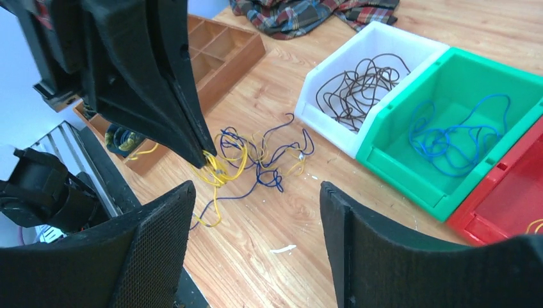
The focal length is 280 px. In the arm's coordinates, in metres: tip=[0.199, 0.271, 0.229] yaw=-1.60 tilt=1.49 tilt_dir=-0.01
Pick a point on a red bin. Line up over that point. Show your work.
Red bin: pixel (492, 212)
Going straight down, the gripper lands at: (313, 275)
Error right in the image ≈ 0.205 m
Error up in the image ≈ 0.051 m
Image right, in the arm's axes = (cos(yaw), sin(yaw)) = (cos(-1.60), sin(-1.60)) = (-0.029, -1.000)
Image up, in the arm's axes = (-sin(yaw), cos(yaw)) = (1.000, -0.029)
Move = error right × image right + error up × image up = 0.205 × (-0.029, -1.000) + 0.051 × (1.000, -0.029) = (0.045, -0.206) m
New position = tip + move = (0.199, 0.271) + (0.045, -0.206) = (0.244, 0.065) m
Length of the move = √(0.045² + (-0.206)²) = 0.211 m
Lined up already (within 0.02 m)? 0.211 ≥ 0.02, so no
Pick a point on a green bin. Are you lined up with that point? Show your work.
Green bin: pixel (396, 172)
Going straight down, the gripper lands at: (313, 275)
Error right in the image ≈ 0.111 m
Error up in the image ≈ 0.094 m
Image right, in the arm's axes = (cos(yaw), sin(yaw)) = (cos(-1.60), sin(-1.60)) = (-0.029, -1.000)
Image up, in the arm's axes = (-sin(yaw), cos(yaw)) = (1.000, -0.029)
Move = error right × image right + error up × image up = 0.111 × (-0.029, -1.000) + 0.094 × (1.000, -0.029) = (0.091, -0.114) m
New position = tip + move = (0.199, 0.271) + (0.091, -0.114) = (0.290, 0.157) m
Length of the move = √(0.091² + (-0.114)²) = 0.146 m
Lined up (within 0.02 m)? 0.146 ≥ 0.02, so no
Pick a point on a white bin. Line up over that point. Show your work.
White bin: pixel (314, 115)
Going straight down, the gripper lands at: (313, 275)
Error right in the image ≈ 0.027 m
Error up in the image ≈ 0.203 m
Image right, in the arm's axes = (cos(yaw), sin(yaw)) = (cos(-1.60), sin(-1.60)) = (-0.029, -1.000)
Image up, in the arm's axes = (-sin(yaw), cos(yaw)) = (1.000, -0.029)
Move = error right × image right + error up × image up = 0.027 × (-0.029, -1.000) + 0.203 × (1.000, -0.029) = (0.202, -0.033) m
New position = tip + move = (0.199, 0.271) + (0.202, -0.033) = (0.401, 0.238) m
Length of the move = √(0.202² + (-0.033)²) = 0.205 m
Lined up already (within 0.02 m)? 0.205 ≥ 0.02, so no
